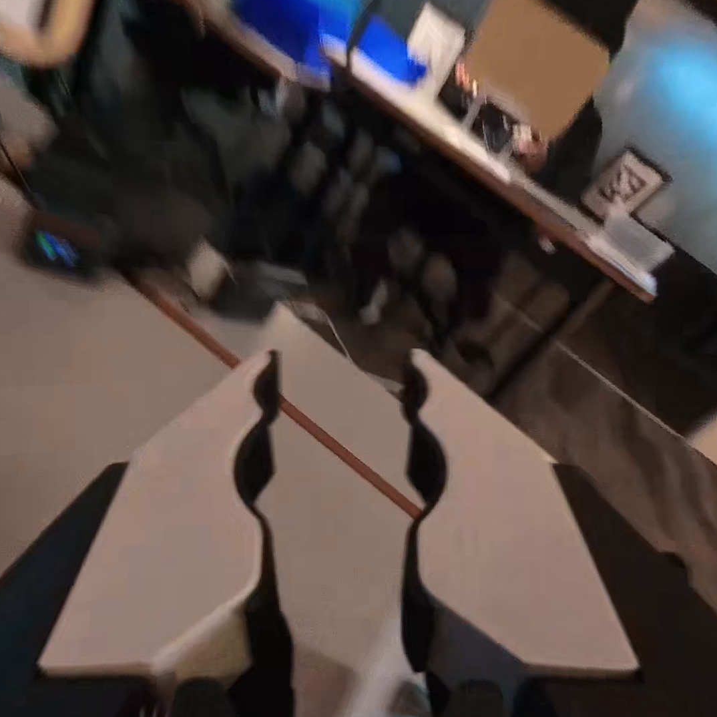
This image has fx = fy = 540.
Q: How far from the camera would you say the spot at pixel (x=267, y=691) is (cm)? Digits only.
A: 33.6
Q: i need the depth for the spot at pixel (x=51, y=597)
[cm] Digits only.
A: 6.8
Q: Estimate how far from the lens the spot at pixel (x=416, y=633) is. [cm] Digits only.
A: 7.7
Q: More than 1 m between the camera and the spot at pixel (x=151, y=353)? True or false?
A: false
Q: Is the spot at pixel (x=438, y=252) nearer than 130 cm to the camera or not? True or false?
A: false
